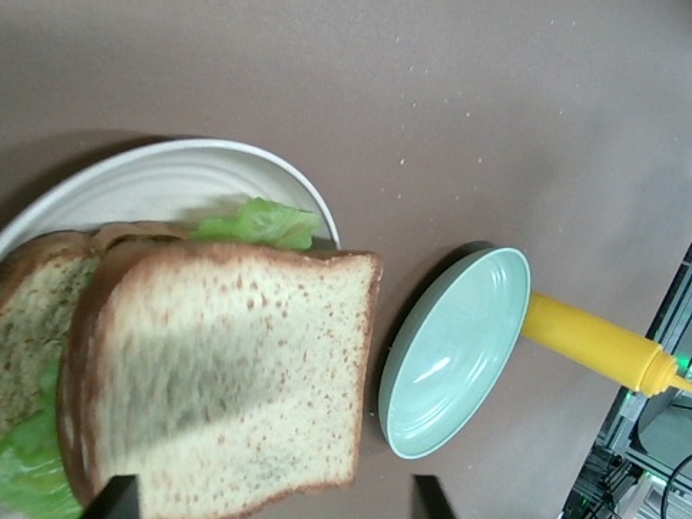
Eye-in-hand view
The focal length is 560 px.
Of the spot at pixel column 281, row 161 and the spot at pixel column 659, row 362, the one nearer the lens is the spot at pixel column 281, row 161.
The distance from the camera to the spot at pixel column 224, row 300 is 18.8 cm.
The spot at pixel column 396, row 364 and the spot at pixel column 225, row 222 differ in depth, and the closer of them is the spot at pixel column 225, row 222.
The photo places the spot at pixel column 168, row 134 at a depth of 22.5 cm.
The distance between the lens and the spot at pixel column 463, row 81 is 36.5 cm.
